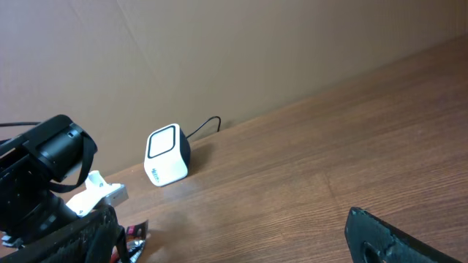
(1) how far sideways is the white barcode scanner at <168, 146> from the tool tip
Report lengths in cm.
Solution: Roughly 14.1 cm left for the white barcode scanner at <168, 146>.
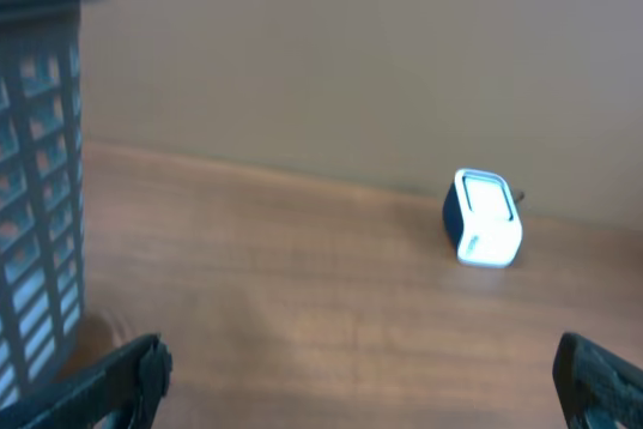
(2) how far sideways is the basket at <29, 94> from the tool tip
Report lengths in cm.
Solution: Roughly 15.9 cm left for the basket at <29, 94>.
